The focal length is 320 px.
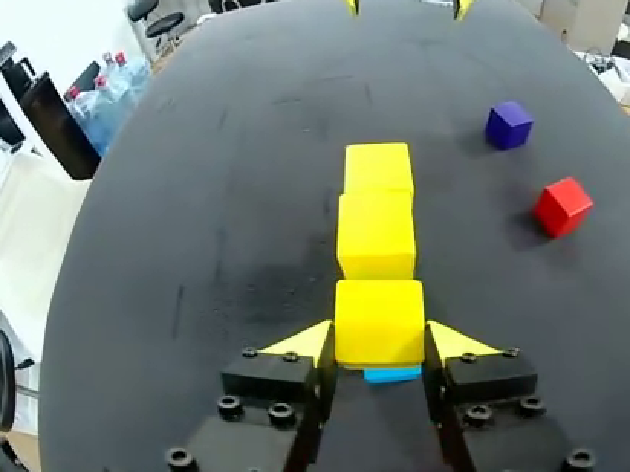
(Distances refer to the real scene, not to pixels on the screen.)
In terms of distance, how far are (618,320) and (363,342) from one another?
203 mm

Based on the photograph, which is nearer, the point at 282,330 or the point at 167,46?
the point at 282,330

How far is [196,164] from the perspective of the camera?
30.5 centimetres

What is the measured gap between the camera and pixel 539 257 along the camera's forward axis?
189 millimetres

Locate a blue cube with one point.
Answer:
(392,375)

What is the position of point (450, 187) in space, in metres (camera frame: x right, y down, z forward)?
(0.106, -0.038, 0.235)

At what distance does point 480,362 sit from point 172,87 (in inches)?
19.55

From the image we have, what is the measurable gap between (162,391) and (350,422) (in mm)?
133

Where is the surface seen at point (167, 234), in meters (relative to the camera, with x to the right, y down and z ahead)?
(-0.132, 0.001, 0.265)

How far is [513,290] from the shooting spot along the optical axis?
0.18 m

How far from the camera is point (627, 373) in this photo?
0.414 ft

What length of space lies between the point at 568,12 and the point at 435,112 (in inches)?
72.20

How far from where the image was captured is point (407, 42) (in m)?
0.37

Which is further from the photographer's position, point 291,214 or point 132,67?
point 132,67

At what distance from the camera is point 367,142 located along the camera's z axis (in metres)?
0.28

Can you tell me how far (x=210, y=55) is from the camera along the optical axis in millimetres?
448

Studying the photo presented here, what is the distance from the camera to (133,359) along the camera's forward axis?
0.21 metres

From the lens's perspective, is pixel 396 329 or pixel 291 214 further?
pixel 291 214
